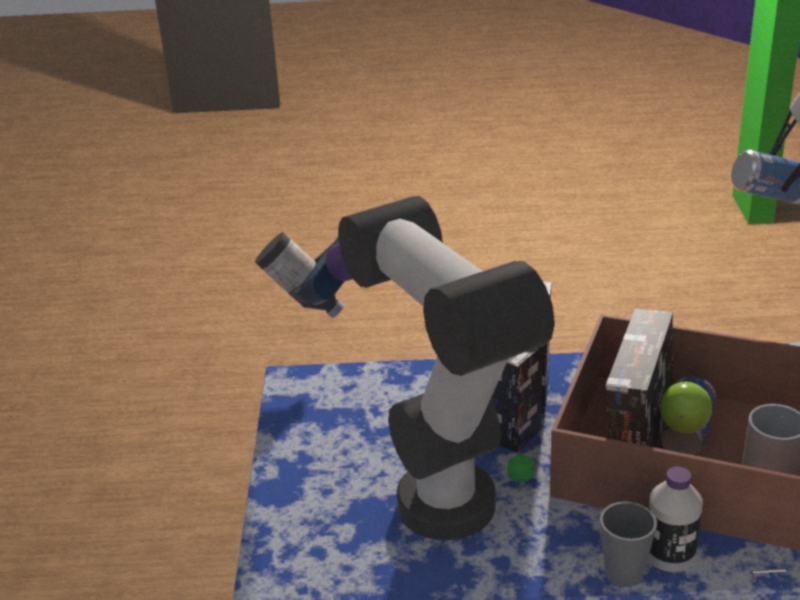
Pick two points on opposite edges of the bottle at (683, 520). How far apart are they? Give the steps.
Real size ~ 5.6 cm
Opposite edges: (655, 517), (699, 522)
Apparent size = sqrt((699 - 655)**2 + (522 - 517)**2) = 44 px
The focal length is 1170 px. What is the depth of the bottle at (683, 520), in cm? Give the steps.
Depth = focal length * real size / apparent size = 1170 * 5.6 / 44 = 148.9 cm
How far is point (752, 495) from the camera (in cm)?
151.6
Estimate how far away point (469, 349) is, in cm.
128.2
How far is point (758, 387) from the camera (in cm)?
177.4
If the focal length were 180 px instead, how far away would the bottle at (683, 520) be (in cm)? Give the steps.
Depth = focal length * real size / apparent size = 180 * 5.6 / 44 = 22.9 cm
